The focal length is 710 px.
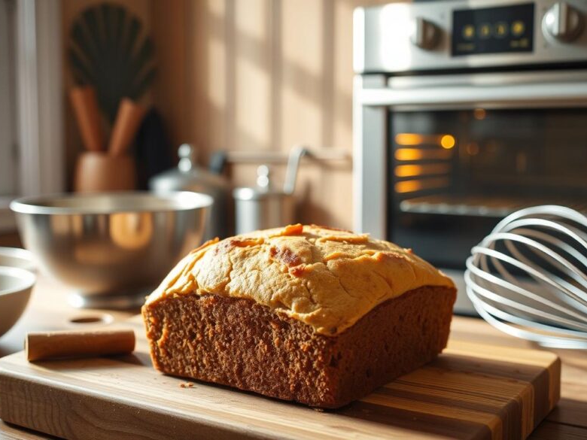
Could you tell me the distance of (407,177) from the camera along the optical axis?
134cm

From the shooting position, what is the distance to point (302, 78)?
5.97 feet

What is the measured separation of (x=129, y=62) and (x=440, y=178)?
1.09m

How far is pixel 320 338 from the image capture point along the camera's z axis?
0.61m

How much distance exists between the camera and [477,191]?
1.28m

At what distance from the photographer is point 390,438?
0.55 metres

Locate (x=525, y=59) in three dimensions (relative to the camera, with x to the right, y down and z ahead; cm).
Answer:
(39, -27, 116)

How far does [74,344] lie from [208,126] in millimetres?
1322

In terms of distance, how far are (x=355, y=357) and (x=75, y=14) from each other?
157 cm

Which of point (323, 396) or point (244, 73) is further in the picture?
point (244, 73)

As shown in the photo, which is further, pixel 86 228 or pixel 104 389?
pixel 86 228

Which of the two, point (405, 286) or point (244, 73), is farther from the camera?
point (244, 73)

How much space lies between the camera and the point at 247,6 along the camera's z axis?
191cm

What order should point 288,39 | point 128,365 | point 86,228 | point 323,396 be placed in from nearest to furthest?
1. point 323,396
2. point 128,365
3. point 86,228
4. point 288,39

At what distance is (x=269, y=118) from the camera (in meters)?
1.89

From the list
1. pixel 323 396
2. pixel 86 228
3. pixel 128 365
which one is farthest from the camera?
pixel 86 228

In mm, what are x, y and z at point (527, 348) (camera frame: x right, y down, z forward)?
(307, 169, 911)

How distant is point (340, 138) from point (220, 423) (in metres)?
1.25

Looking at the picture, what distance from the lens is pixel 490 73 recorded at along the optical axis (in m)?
1.21

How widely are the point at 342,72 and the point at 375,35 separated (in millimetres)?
441

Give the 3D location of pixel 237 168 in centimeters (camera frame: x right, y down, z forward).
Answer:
(-16, -14, 197)

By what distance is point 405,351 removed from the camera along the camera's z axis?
710 mm

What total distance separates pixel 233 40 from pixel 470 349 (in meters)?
1.37
